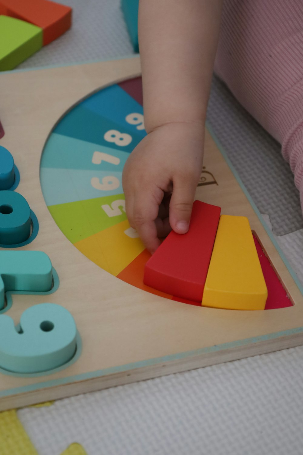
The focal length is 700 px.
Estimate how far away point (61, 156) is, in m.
0.643
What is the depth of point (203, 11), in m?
0.628
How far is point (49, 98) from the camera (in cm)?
68.1
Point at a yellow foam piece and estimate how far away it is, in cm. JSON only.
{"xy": [234, 268], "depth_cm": 55.2}
